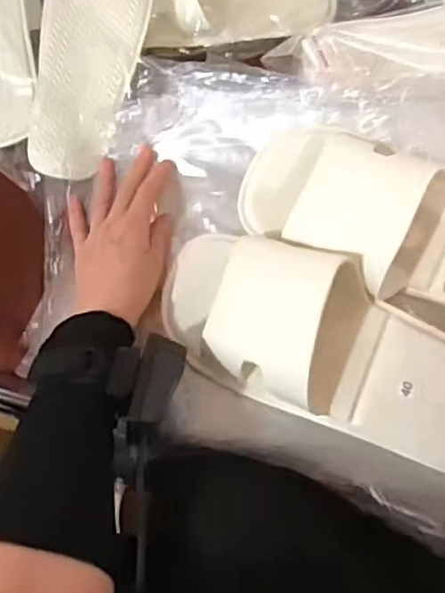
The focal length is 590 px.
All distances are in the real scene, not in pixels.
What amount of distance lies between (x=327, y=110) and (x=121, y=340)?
10.06 inches

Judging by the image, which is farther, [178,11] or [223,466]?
[178,11]

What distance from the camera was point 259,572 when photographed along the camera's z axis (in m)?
0.44

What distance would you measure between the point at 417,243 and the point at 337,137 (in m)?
0.11

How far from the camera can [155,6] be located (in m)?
0.55

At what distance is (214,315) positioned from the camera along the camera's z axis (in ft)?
1.48

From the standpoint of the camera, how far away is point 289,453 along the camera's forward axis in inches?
17.93

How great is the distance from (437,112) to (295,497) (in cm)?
32.2

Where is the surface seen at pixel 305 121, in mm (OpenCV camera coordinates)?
(71, -151, 492)

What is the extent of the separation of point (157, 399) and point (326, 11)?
17.16 inches

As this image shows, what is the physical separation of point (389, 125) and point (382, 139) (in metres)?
0.01

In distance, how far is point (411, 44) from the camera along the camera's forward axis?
1.700ft

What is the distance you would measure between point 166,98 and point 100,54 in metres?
0.07

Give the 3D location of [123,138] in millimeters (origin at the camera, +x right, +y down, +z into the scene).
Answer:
(-90, -146, 532)

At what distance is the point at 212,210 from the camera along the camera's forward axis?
520 millimetres

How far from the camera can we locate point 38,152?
0.55m

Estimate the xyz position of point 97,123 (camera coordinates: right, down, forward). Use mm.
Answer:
(-115, -160, 534)

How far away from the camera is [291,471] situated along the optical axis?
0.46m

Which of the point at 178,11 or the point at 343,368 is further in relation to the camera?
the point at 178,11

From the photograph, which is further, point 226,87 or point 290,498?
point 226,87

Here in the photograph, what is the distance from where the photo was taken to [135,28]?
533mm
